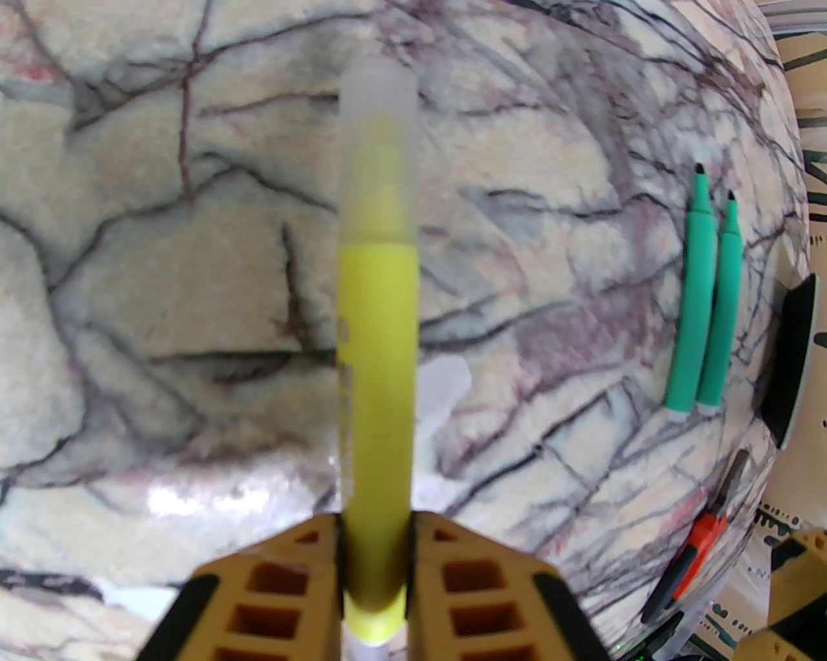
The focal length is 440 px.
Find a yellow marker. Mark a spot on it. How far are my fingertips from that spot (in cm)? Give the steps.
Where the fingertips would meet: pixel (352, 516), depth ≈ 9.2 cm
Yellow marker: pixel (377, 99), depth ≈ 7.3 cm
Forward = object depth - fingertip depth = 7.3 - 9.2 = -1.9 cm
Right of the fingertips ≈ 0.6 cm
Down from the fingertips ≈ -8.6 cm
Distance = √(forward² + right² + down²) = √((-1.9)² + 0.6² + (-8.6)²) = 8.8 cm
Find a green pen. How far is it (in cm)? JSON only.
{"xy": [731, 253], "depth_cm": 16.1}
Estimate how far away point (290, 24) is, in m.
0.094
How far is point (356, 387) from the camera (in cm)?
7.6
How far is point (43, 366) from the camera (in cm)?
8.7
